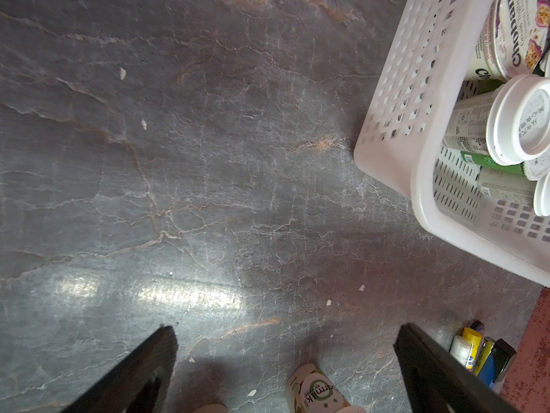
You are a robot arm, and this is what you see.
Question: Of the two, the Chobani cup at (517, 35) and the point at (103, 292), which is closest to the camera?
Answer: Should be the point at (103, 292).

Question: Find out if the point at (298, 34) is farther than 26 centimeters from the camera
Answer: no

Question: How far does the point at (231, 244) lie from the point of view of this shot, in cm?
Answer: Roughly 19.9 centimeters.

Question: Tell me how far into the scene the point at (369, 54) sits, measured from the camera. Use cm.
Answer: Estimated at 21.3 centimeters.

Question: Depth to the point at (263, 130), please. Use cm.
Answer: It's roughly 19.0 centimeters from the lens.

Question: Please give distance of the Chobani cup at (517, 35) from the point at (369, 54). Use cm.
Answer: It's about 13.0 centimeters.

